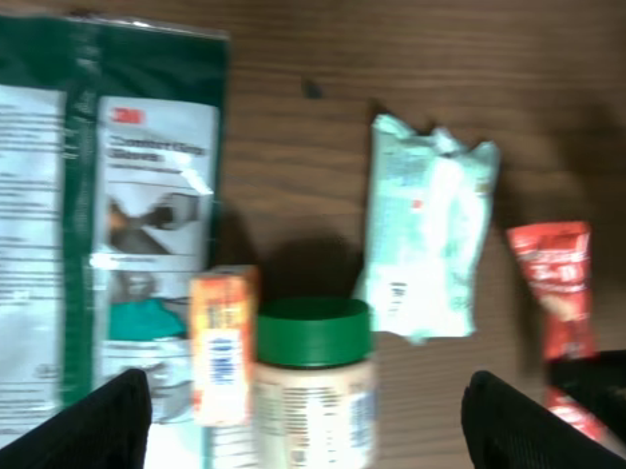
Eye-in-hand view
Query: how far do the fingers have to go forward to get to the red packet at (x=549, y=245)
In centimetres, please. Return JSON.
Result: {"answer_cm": 15.4}
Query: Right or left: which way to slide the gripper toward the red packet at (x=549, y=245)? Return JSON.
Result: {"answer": "right"}
